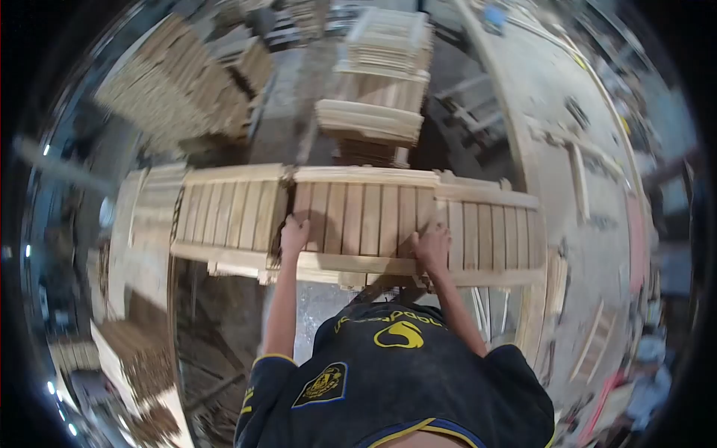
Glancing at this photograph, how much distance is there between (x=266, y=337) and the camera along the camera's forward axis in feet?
1.33

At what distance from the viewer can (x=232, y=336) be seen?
1324mm

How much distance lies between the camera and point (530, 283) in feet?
2.00

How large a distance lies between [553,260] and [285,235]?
3.302ft

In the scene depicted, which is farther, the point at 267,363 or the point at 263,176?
the point at 263,176

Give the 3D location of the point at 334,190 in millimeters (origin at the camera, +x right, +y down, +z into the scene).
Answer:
(-69, -120, 658)

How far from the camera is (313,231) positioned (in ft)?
2.12

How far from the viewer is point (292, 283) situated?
0.50m

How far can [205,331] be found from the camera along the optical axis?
1305 millimetres

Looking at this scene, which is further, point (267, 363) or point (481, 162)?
point (481, 162)

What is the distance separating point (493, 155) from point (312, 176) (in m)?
1.45

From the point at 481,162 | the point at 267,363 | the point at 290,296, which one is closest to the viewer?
the point at 267,363

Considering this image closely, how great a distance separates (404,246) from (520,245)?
1.317ft

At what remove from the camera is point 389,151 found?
3.502ft

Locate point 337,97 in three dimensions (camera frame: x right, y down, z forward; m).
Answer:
(-0.087, -0.578, 0.863)

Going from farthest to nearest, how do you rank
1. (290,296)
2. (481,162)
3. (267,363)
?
(481,162) > (290,296) > (267,363)

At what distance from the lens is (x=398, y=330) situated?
313mm

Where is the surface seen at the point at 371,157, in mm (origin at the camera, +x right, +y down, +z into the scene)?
(67, -371, 1114)

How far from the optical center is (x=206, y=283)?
150.2cm

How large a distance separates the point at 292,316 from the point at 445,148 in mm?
1618

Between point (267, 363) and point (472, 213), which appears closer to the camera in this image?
point (267, 363)

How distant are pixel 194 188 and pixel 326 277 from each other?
57.6cm

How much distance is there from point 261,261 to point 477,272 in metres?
0.61
